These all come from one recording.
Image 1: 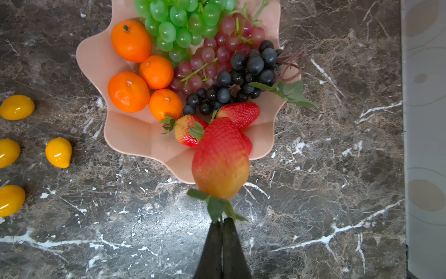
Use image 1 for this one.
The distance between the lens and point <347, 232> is 280 millimeters.
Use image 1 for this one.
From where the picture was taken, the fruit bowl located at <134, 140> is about 187 millimeters away.
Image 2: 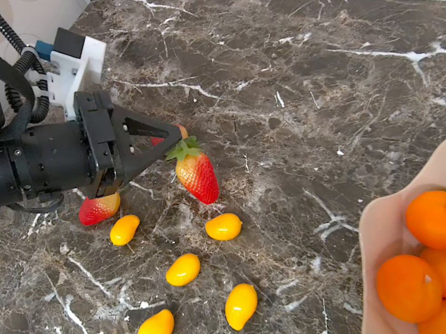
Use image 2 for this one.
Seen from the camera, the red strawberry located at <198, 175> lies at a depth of 315 millimeters.
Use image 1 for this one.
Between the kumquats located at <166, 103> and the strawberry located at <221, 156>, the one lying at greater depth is the kumquats.
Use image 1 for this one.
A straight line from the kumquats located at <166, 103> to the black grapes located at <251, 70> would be 111 millimeters long.
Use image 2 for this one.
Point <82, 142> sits 252 millimeters from the camera.
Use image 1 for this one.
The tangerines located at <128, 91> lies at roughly 176 millimeters from the camera.
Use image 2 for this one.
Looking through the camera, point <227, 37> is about 486 millimeters away.
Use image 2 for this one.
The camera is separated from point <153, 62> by 503 millimeters.
